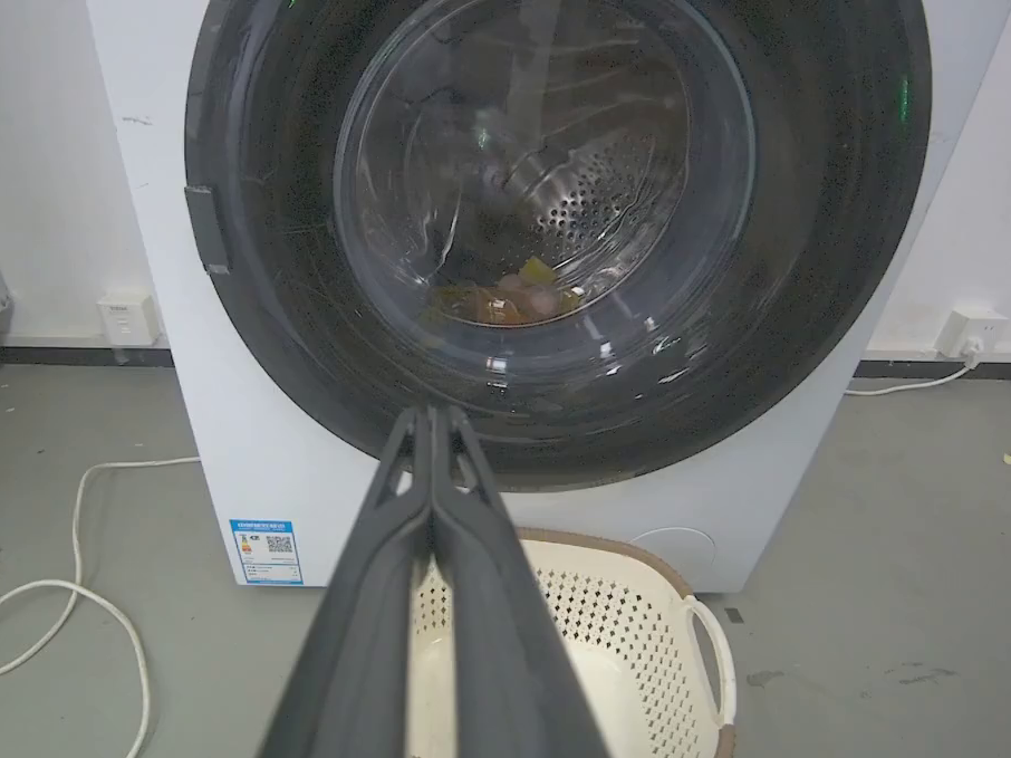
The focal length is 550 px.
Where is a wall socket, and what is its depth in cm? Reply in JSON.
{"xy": [975, 325], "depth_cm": 102.7}
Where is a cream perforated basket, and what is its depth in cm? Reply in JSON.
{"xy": [624, 606], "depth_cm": 58.2}
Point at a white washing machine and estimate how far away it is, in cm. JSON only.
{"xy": [545, 213], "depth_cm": 44.9}
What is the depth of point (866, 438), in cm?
96.1
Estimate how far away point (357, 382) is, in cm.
46.1
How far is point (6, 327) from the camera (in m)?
1.105
